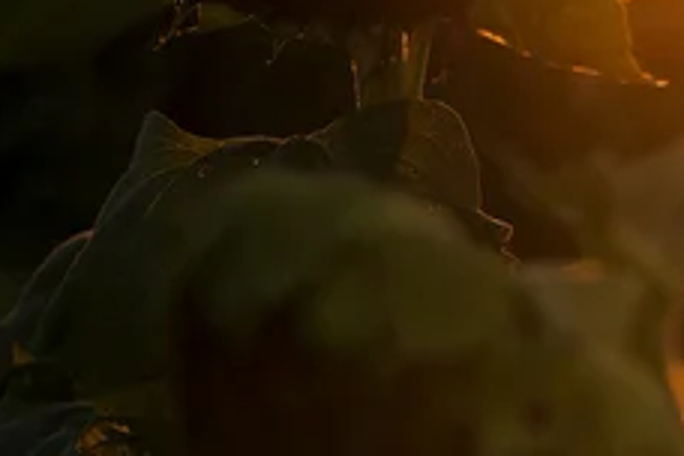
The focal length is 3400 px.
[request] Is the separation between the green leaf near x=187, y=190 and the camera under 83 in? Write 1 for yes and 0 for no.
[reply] 1
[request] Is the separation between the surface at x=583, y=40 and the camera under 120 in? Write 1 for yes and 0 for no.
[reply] 1
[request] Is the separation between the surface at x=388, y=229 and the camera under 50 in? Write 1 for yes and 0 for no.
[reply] 1
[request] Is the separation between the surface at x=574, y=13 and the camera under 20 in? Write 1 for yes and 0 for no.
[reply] 0
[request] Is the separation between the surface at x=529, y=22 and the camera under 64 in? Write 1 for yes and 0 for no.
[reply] 1
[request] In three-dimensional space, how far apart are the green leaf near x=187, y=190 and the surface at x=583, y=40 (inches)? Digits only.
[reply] 6.7
